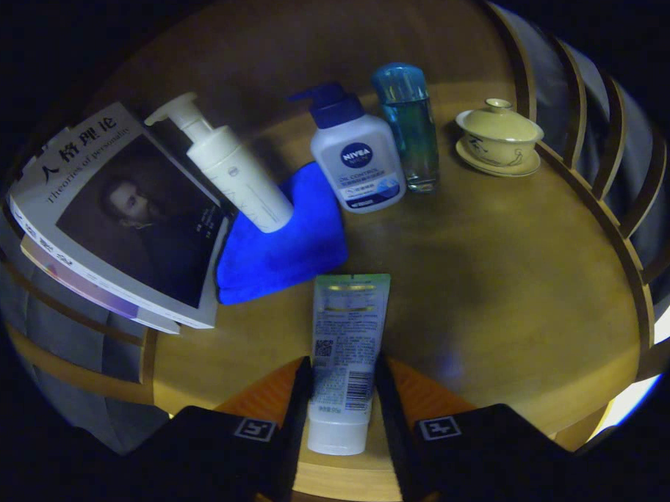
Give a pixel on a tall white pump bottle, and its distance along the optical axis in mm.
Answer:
[231, 172], 170 mm

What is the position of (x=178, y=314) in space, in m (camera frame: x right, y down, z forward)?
(-0.141, 0.061, 0.174)

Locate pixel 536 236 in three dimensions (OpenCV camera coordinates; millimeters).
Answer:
(161, -17, 143)

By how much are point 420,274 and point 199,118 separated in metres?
0.220

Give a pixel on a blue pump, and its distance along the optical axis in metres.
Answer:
(356, 156), 0.159 metres

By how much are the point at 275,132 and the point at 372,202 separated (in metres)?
0.147

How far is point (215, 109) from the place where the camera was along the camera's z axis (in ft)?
0.633

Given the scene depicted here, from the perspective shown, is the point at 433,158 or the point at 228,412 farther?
the point at 433,158

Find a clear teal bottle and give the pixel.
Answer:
(410, 128)

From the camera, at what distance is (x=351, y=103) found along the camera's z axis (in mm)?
129

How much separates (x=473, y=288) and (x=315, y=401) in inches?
5.32

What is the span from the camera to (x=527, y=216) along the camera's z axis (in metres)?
0.155

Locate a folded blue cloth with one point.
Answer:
(283, 249)

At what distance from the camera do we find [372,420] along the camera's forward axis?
11.8cm

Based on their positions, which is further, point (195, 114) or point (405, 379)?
point (195, 114)

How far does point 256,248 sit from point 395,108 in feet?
0.584

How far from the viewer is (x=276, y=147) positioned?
251mm

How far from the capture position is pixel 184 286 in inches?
7.45

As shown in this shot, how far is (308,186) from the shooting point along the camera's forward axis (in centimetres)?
24.9

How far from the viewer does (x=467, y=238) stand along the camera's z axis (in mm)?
169

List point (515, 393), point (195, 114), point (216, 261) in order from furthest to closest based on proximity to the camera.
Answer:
point (216, 261), point (195, 114), point (515, 393)
